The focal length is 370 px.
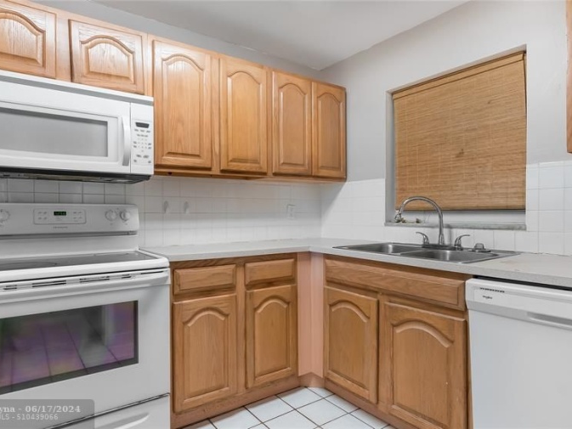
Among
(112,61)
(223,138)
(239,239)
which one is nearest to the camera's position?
(112,61)

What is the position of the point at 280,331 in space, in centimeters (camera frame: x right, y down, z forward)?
(-3, 70, 219)

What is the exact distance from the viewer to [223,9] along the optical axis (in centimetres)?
218

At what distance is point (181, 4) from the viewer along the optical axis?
7.02 ft

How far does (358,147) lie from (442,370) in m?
1.67

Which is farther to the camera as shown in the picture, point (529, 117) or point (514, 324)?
point (529, 117)

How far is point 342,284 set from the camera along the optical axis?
6.77 feet

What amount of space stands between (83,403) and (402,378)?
1.38 meters

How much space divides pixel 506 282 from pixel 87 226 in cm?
200

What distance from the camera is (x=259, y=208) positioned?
108 inches

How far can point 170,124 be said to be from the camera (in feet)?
6.73

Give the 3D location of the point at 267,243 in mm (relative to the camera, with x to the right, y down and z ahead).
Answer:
(-122, 198, 2532)

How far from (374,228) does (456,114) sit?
910 millimetres

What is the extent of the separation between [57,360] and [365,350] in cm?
139

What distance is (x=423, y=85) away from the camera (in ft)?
7.60

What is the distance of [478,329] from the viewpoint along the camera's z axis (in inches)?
54.4

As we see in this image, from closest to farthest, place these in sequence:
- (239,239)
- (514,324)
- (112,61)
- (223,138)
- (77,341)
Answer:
1. (514,324)
2. (77,341)
3. (112,61)
4. (223,138)
5. (239,239)

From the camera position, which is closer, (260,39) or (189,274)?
(189,274)

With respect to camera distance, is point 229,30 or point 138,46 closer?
point 138,46

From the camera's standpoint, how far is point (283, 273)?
7.20ft

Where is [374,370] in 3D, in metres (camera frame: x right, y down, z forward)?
(0.46, 0.80, 1.86)

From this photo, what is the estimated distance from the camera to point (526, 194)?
1.78 m

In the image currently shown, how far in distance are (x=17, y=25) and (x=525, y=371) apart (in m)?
2.49
